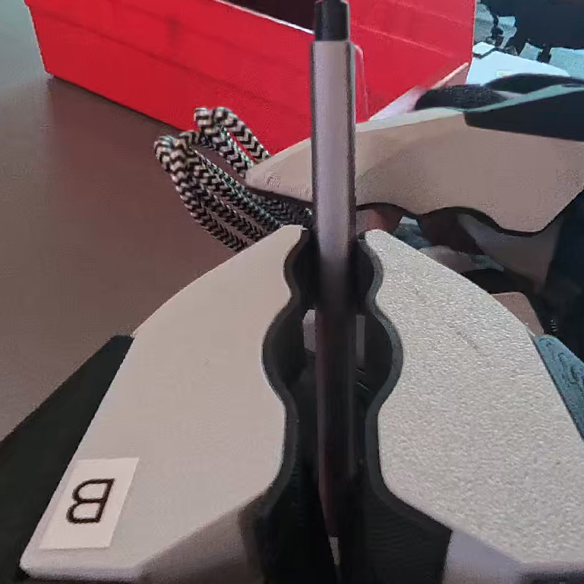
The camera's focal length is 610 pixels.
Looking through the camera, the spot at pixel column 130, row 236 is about 0.352 m away.
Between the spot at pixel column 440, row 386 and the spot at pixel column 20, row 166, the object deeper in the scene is the spot at pixel column 20, row 166.
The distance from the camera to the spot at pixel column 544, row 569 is 0.062 m.
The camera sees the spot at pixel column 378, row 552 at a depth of 0.076 m.
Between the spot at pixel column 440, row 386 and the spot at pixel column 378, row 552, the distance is 0.023 m.
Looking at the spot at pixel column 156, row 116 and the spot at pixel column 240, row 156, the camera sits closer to the spot at pixel column 240, row 156.
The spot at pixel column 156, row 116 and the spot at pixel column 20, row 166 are 0.107 m apart.
